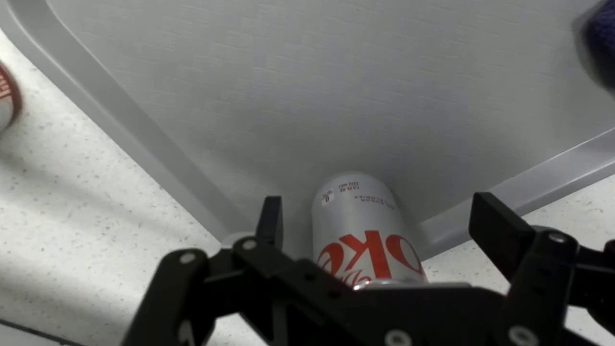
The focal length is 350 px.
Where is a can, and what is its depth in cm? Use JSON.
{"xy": [363, 250], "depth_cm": 16.6}
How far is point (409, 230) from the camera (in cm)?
25.6
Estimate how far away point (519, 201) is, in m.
0.23
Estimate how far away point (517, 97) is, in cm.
20.9
